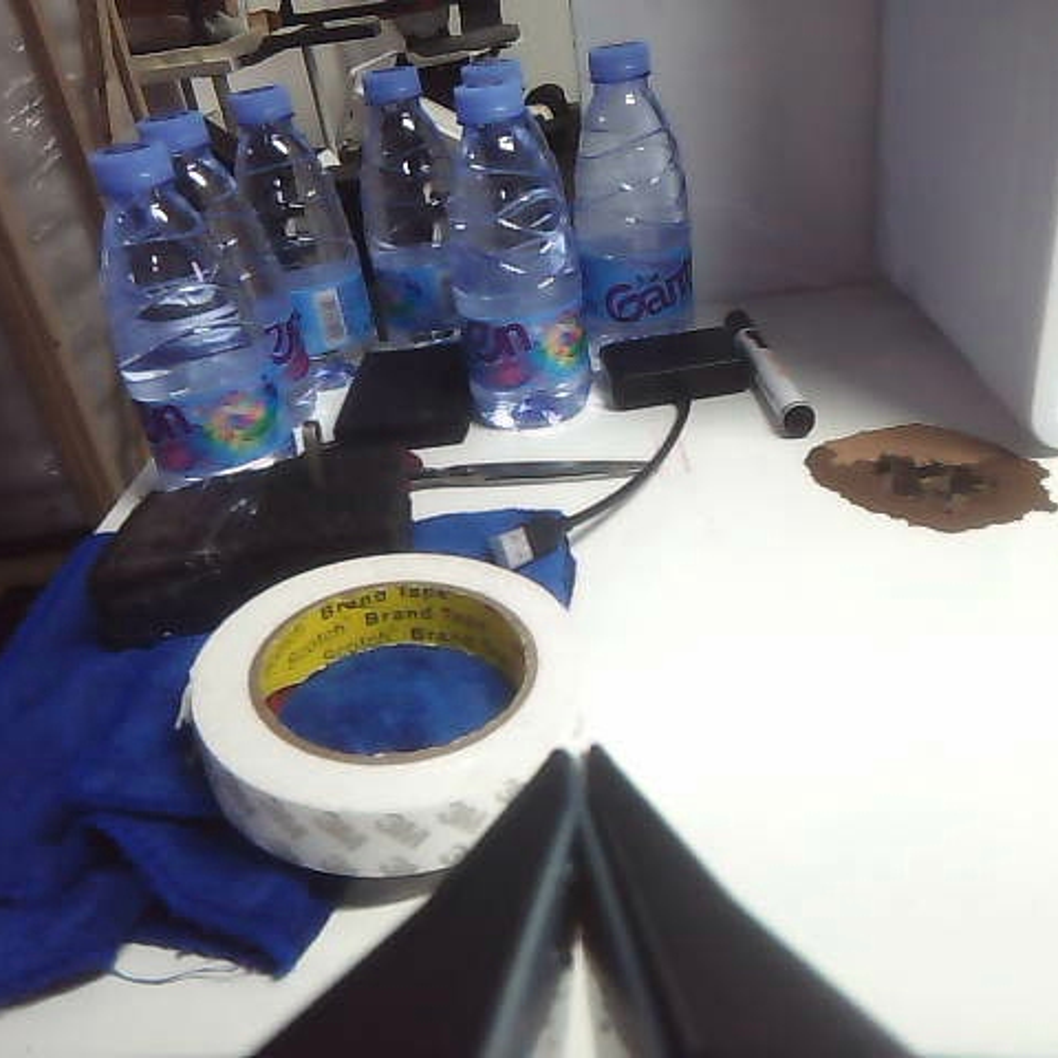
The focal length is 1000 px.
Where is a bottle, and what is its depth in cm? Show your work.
Pixel: (190, 353)
Edge pixels: (111, 329), (236, 288)
Span in the image = √((236 - 111)² + (329 - 288)²) = 132 px
Actual span ≈ 5.8 cm
Depth = focal length × actual span / span in the image = 1000 × 5.8 / 132 = 43.9 cm
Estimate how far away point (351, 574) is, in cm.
33.9
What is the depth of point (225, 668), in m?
0.302
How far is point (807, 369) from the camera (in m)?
0.543
